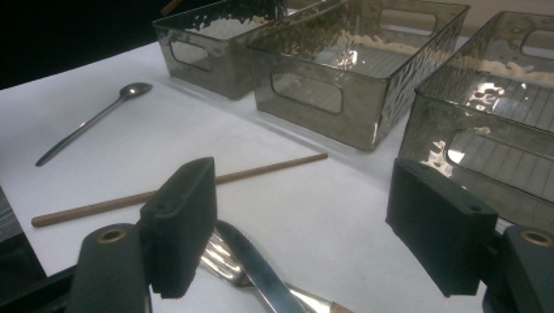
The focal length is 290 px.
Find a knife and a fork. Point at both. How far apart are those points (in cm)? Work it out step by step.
Knife: pixel (273, 290), depth ~ 16.7 cm
Fork: pixel (220, 262), depth ~ 19.3 cm
Difference across the image ~ 3.7 cm
Depth difference = 19.3 - 16.7 = 2.6 cm
Total distance = sqrt(difference across the image**2 + depth difference**2) = sqrt(3.7**2 + 2.6**2) = 4.5 cm
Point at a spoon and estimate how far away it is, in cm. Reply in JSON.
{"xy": [135, 89], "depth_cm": 39.4}
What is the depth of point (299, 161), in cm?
26.8
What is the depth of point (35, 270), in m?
0.204
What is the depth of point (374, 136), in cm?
25.5
